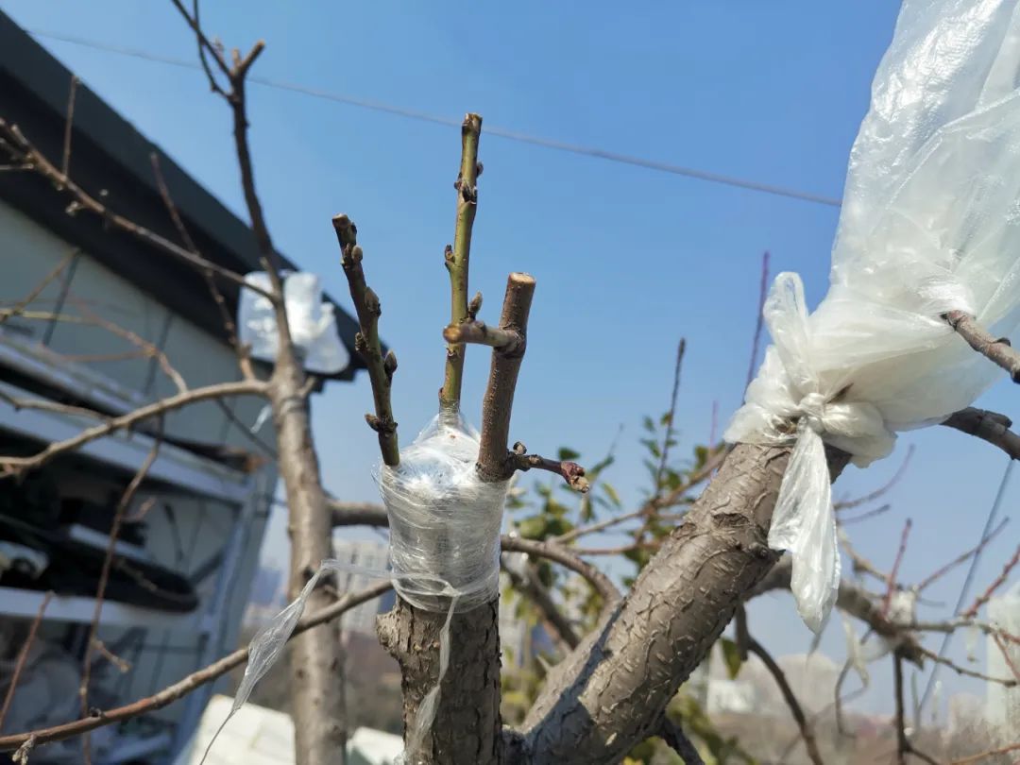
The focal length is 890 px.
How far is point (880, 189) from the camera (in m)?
0.477
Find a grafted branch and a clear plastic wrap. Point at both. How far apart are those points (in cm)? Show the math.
Grafted branch: at (505, 382), depth ≈ 32.4 cm
Clear plastic wrap: at (443, 519), depth ≈ 35.3 cm
Difference across the image ≈ 6.0 cm
Depth difference = 35.3 - 32.4 = 2.9 cm
Total distance = √(difference across the image² + depth difference²) = √(6.0² + 2.9²) = 6.7 cm
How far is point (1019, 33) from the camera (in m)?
0.454
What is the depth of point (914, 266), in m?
0.454
